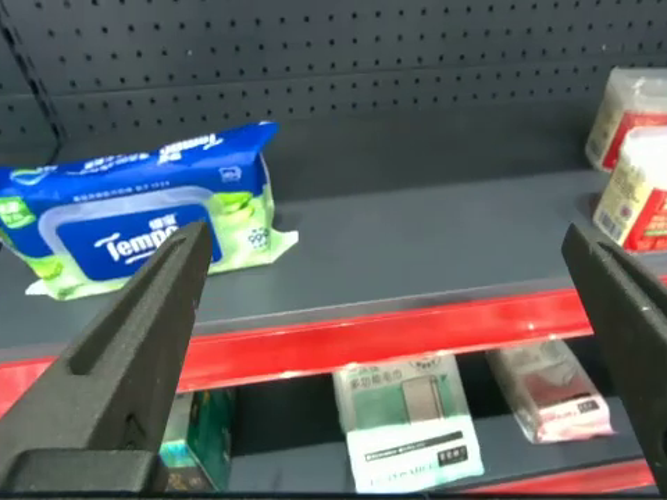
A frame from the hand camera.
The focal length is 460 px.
Q: how far away is the point at [145, 279] from the camera in this shot
A) 0.023 meters
B) 0.050 meters
C) 0.011 meters
D) 0.107 meters
A: D
Q: i need the depth for the point at [506, 136]
A) 0.495 meters
B) 0.293 meters
A: A
Q: Compared with the point at [59, 210], is the point at [141, 296] closer to the camera?
A) Yes
B) No
A: A
Q: Could you work out the distance between the point at [356, 263] and the point at [59, 210]?
A) 0.113 meters
B) 0.204 meters
C) 0.063 meters
A: B
